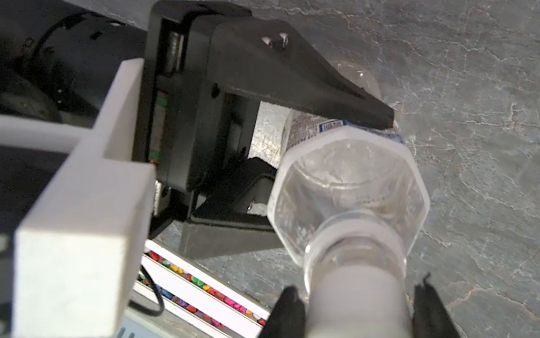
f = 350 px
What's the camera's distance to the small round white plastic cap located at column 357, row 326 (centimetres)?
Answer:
Roughly 8.8 centimetres from the viewpoint.
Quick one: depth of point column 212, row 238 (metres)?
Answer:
0.180 metres or so.
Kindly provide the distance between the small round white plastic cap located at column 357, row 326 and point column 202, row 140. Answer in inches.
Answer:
My estimate is 4.0 inches.
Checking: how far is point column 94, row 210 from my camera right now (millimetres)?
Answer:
96 millimetres or so.
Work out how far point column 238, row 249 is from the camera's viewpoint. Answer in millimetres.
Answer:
Estimated at 183 millimetres.
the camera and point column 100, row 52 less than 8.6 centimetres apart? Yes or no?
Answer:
No.
